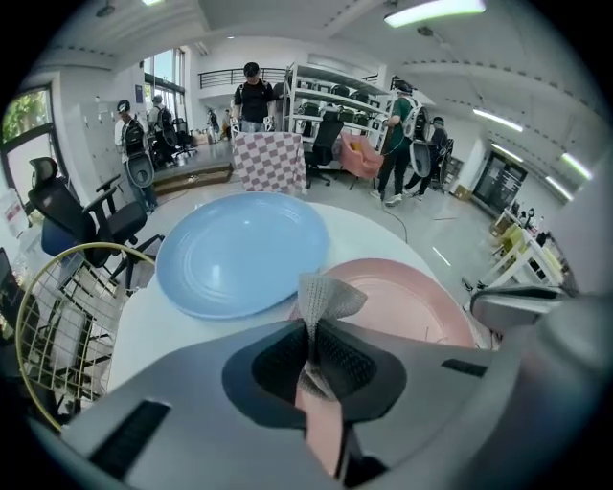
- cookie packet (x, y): Cookie packet not visible
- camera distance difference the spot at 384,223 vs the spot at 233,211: 132.3 centimetres
